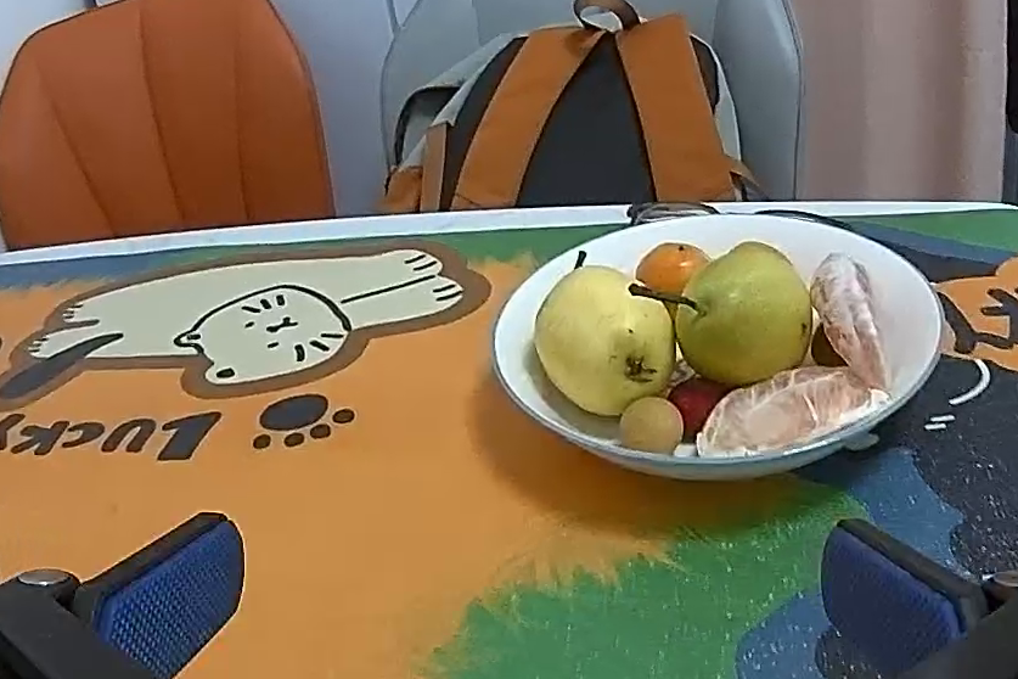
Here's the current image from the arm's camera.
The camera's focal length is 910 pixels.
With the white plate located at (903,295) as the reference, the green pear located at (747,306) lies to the left in the picture.
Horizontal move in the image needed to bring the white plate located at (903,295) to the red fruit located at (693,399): left.
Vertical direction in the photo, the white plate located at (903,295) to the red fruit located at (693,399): down.
